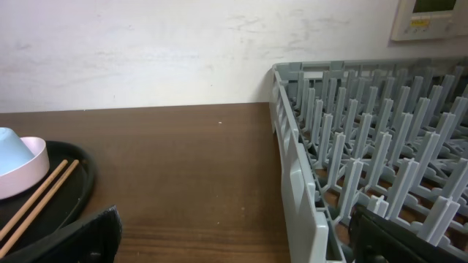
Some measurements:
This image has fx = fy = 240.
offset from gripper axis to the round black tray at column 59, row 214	0.236m to the left and 0.166m down
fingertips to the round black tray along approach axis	0.170m
